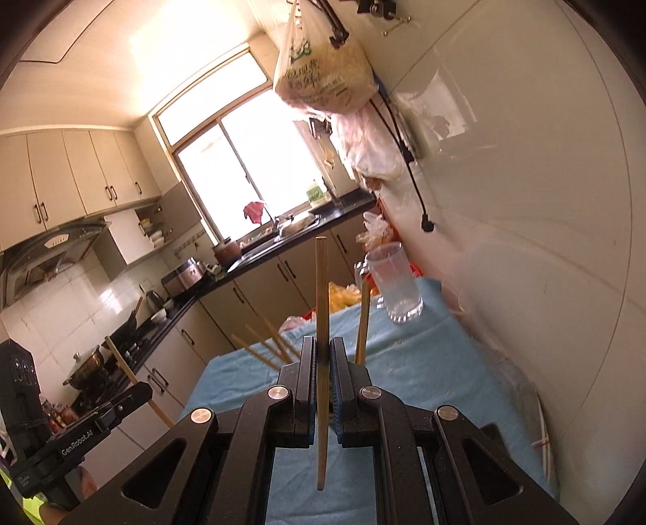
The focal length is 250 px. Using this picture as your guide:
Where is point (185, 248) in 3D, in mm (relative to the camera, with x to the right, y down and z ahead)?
(-1253, -294, 2100)

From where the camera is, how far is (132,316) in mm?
1083

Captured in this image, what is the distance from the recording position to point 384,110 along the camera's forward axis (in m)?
0.492

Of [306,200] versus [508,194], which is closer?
[508,194]

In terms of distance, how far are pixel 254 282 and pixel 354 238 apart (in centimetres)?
71.4

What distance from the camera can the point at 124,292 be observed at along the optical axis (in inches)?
61.54

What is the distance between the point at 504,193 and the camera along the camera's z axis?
0.263 meters

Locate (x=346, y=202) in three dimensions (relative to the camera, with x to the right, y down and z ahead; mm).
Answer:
(208, -572, 1765)

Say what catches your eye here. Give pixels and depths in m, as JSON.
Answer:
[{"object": "blue cloth", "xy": [424, 372], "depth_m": 0.355}]

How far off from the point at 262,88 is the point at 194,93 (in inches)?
27.15

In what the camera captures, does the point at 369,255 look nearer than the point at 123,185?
Yes

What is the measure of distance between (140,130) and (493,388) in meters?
2.924

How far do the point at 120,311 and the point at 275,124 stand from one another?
1960 millimetres

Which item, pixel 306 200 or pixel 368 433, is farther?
pixel 306 200

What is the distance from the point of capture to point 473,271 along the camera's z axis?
499 millimetres

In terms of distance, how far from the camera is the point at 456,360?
13.30 inches

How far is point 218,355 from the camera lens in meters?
1.638

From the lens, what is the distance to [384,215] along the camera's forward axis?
1.309m
